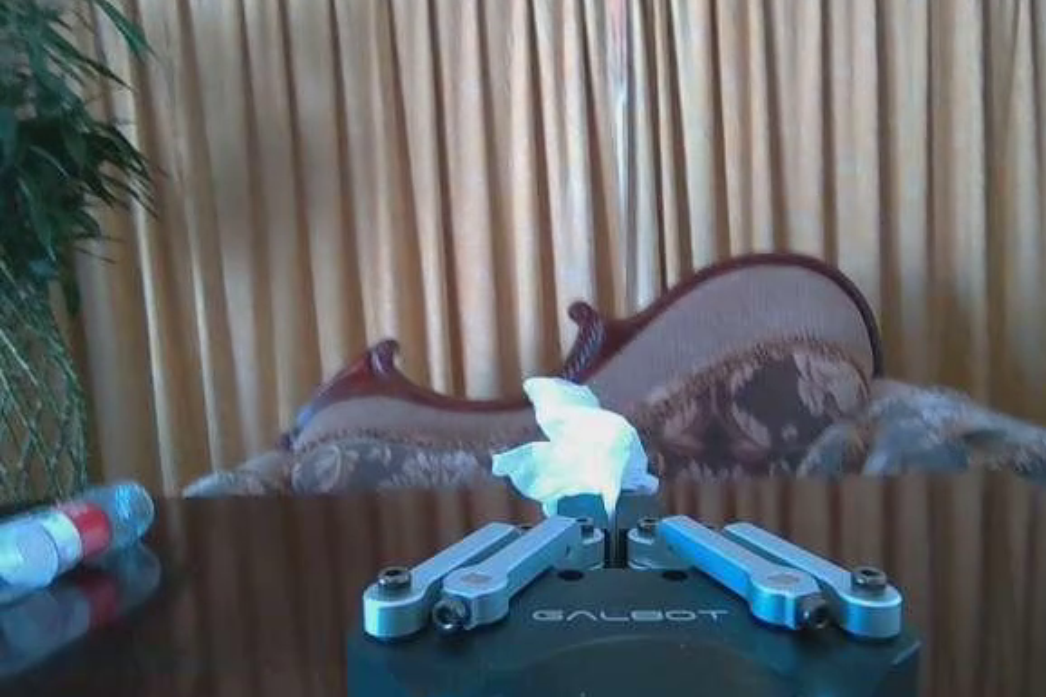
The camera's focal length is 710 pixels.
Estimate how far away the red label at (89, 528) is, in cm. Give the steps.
Real size ≈ 4.7 cm
Edge pixels: (77, 502), (100, 549)
Apparent size = sqrt((100 - 77)^2 + (549 - 502)^2) = 52 px
Distance = focal length * real size / apparent size = 710 * 4.7 / 52 = 64.2 cm
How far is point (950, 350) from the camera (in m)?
2.467
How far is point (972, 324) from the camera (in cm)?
243.7
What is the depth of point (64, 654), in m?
0.487
